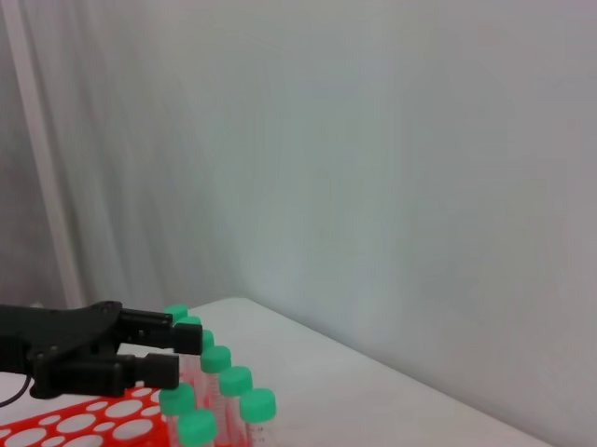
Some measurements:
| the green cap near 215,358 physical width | 0.8 inches |
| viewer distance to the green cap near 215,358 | 15.0 inches |
